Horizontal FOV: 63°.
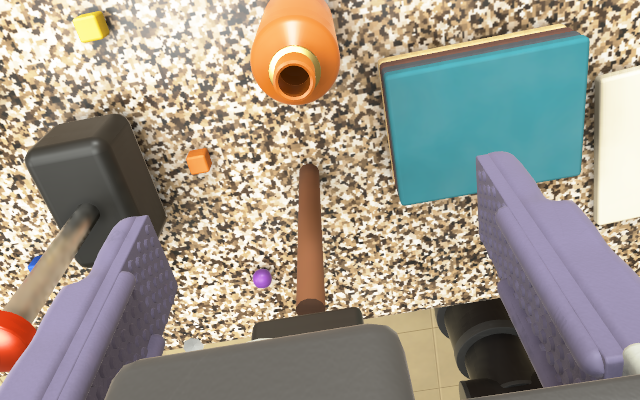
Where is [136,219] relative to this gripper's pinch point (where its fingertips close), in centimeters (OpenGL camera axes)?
(-5.2, 0.2, 0.5)

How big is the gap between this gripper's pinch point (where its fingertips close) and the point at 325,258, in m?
0.308

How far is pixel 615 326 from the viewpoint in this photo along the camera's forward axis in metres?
0.087

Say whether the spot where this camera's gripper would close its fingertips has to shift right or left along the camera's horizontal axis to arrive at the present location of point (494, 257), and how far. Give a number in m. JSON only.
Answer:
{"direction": "right", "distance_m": 0.048}

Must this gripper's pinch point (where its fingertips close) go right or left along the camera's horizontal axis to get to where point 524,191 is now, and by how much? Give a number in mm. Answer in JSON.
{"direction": "right", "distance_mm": 50}

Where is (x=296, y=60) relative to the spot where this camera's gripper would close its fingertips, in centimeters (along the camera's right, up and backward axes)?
(-1.0, 7.3, -8.8)

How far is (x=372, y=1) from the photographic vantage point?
1.167 feet

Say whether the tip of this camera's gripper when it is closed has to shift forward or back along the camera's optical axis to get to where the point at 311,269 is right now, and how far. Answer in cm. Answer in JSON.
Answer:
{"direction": "forward", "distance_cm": 14.1}

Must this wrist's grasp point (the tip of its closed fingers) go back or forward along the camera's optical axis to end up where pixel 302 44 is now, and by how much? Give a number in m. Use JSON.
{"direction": "forward", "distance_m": 0.106}

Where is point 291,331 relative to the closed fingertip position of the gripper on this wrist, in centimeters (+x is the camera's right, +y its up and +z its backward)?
(-1.3, -5.5, -9.2)

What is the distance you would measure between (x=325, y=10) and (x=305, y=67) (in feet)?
0.291

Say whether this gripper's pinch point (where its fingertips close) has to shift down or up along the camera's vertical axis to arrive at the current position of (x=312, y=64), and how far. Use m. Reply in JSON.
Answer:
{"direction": "up", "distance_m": 0.074}

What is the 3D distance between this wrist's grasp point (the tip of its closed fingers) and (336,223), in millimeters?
288

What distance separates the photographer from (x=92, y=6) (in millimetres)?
353

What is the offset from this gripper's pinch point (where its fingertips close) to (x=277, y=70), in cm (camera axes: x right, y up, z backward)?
(-1.9, 6.8, -9.0)

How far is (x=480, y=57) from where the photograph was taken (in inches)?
13.18

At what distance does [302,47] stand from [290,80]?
0.064 meters

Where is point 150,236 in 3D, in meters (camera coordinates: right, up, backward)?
(-0.049, -0.011, -0.153)

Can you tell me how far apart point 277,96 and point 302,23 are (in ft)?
0.132

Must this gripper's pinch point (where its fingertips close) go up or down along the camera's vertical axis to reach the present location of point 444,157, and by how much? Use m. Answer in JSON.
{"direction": "up", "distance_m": 0.037}
